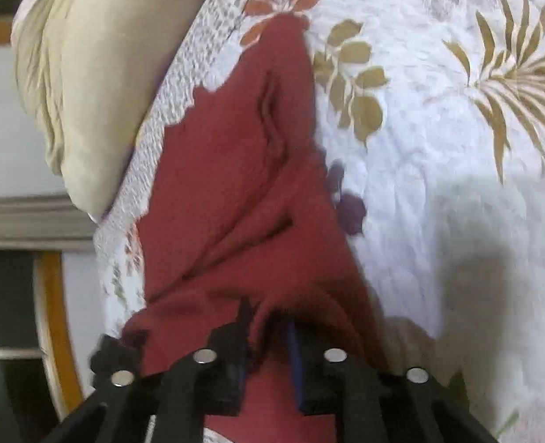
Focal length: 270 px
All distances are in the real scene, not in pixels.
Please estimate how far pixel 438,315 lies from pixel 317,265.
=> The distance from pixel 438,315 to pixel 317,265 is 2.9 inches.
Is pixel 300,258 in front of pixel 457,161, as seen from the camera?
=> nope
Who's farther from the camera here, pixel 317,265 or pixel 438,315?
=> Of the two, pixel 317,265 and pixel 438,315, the farther is pixel 317,265.
What's the camera's distance to pixel 378,16?
=> The estimated depth of pixel 378,16 from the camera is 4.5 inches.
Which is further off, pixel 364,39 or pixel 141,251?
=> Ranking pixel 364,39 and pixel 141,251 by depth, the farther comes out as pixel 141,251.
How much is the distance from pixel 378,16 to pixel 300,258?
=> The distance separating pixel 378,16 and pixel 300,258 is roughly 6.1 inches.
Estimate the distance that separates pixel 457,161 and pixel 141,251.
=> The 3D distance between pixel 457,161 and pixel 141,251 comes to 23.8 inches.
